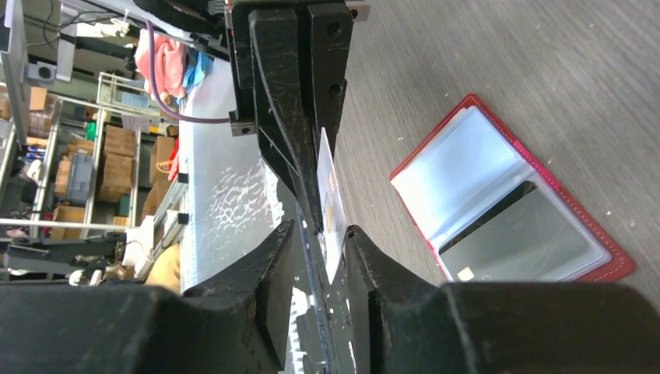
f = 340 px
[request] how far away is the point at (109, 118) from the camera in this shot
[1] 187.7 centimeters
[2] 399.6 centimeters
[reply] [2]
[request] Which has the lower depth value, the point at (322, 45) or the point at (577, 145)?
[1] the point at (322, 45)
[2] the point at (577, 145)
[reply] [1]
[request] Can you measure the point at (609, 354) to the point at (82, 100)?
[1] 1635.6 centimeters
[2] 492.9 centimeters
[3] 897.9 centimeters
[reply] [2]
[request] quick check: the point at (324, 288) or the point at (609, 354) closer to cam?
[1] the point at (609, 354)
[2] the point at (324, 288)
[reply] [1]
